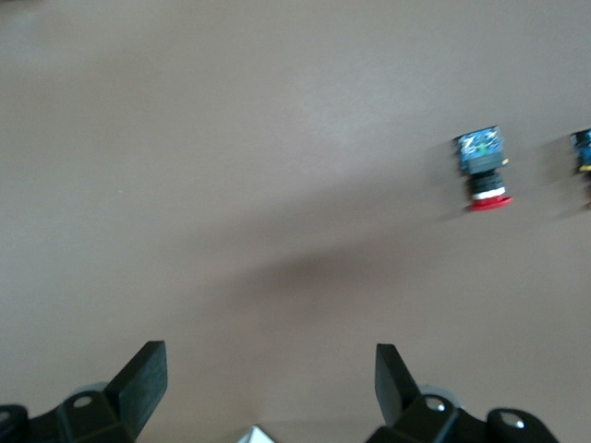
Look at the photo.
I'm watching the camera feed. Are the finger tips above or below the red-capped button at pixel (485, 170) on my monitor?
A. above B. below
B

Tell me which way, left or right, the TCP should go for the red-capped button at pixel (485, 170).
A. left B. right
B

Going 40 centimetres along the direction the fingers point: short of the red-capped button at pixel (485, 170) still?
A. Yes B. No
B

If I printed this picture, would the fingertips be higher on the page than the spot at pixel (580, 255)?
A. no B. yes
A

